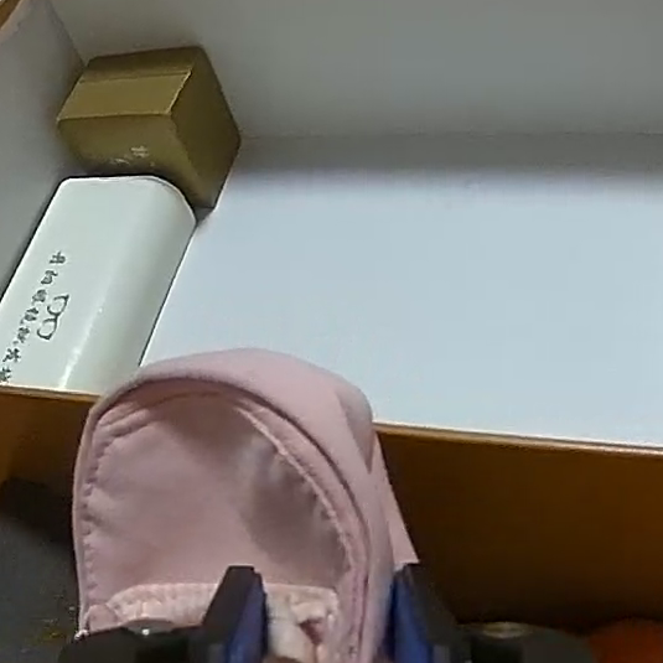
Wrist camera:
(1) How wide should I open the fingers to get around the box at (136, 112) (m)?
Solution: Roughly 0.080 metres.
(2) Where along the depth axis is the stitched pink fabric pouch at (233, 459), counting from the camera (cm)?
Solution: Roughly 15.1 centimetres.
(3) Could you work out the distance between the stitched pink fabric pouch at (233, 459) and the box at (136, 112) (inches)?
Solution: Roughly 10.3 inches.
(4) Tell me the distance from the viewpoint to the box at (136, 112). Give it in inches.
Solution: Roughly 14.7 inches.
